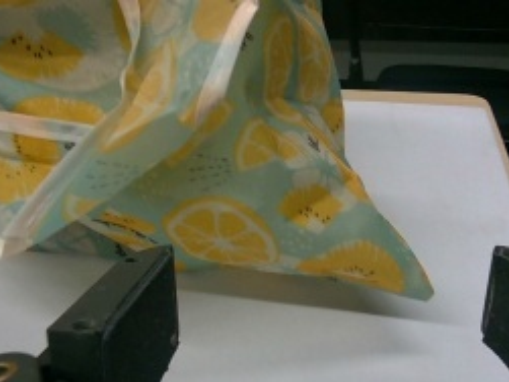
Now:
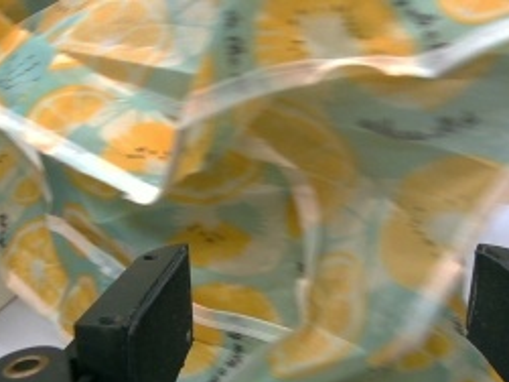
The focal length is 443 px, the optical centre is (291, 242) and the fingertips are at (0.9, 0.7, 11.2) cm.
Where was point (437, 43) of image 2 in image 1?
out of view
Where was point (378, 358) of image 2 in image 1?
[187, 113]
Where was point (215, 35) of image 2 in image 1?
out of view
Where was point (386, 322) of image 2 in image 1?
[193, 77]
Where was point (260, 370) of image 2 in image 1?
[83, 152]
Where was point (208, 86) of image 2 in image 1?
out of view
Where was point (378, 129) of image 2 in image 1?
out of view
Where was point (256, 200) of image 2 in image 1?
[78, 3]
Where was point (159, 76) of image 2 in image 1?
out of view
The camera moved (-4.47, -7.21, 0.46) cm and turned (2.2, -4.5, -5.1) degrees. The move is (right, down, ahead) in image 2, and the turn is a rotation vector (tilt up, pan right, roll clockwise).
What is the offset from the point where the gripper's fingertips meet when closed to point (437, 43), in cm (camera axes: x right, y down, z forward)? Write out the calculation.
In image 1: out of view, so can't triangulate
Depth by eye ≈ 12.7 cm
Right of the camera = (x − centre x) × depth ÷ focal length = (437 − 291) × 12.7 ÷ 443 = 4.2 cm
Down from the camera = (y − centre y) × depth ÷ focal length = (43 − 242) × 12.7 ÷ 443 = -5.7 cm
From the fingertips = (right, down, depth) − fingertips = (4.2, -5.7, 12.7) − (0.9, 0.7, 11.2) = (3.3, -6.4, 1.5) cm
Would closing now pinch that exact spot? no
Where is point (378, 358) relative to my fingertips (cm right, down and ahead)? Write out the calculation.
In image 1: (187, 113)
Lens distortion: small
Without the rotation = (187, 113) rotated by (-2.2, 4.5, 5.1) degrees = (235, 126)
Disparity in y = 126 − 358 = -232 px
Pixels from centre = 126 − 242 = -116 px
Depth = (focal length × move down − pixels from centre × move ahead) ÷ disparity = (443 × (-7.21) − (-116) × 0.46) ÷ (-232) = (-3194.03 − (-53.36)) ÷ (-232) = -3140.67 ÷ (-232) = 13.5 cm
Right of the camera = (x − centre x) × depth ÷ focal length = (378 − 291) × 13.5 ÷ 443 = 2.7 cm
Down from the camera = (y − centre y) × depth ÷ focal length = (358 − 242) × 13.5 ÷ 443 = 3.5 cm
From the fingertips = (right, down, depth) − fingertips = (2.7, 3.5, 13.5) − (0.9, 0.7, 11.2) = (1.8, 2.8, 2.3) cm
Would closing now pinch that exact spot? no
